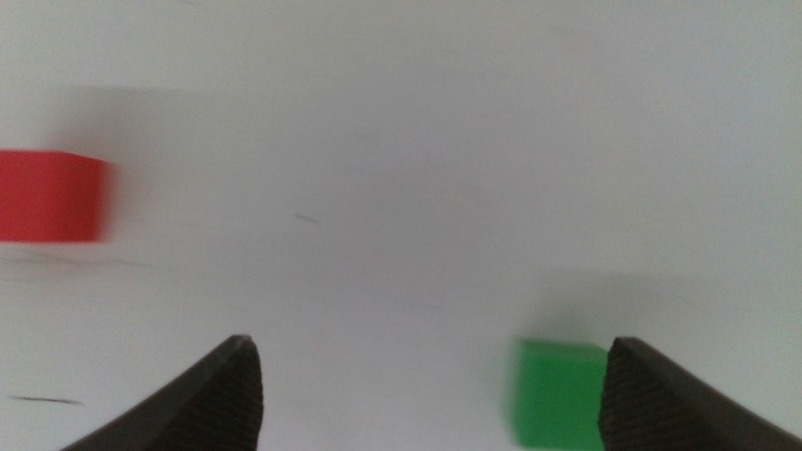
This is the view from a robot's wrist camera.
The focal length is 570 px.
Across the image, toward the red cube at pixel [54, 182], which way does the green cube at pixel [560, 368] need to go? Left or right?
left
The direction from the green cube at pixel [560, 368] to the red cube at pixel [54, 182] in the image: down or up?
up
